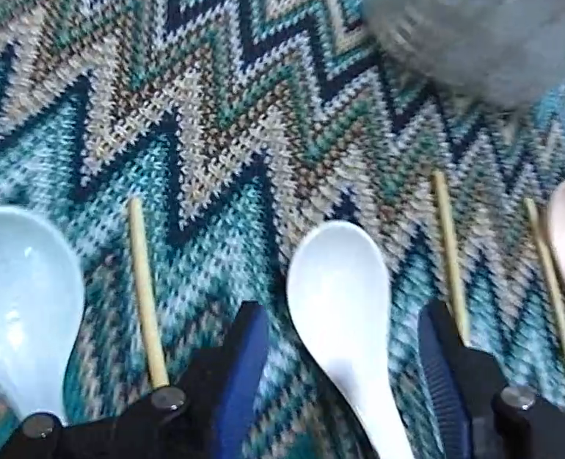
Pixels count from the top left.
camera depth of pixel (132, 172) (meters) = 0.161
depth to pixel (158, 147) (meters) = 0.169
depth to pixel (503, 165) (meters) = 0.243
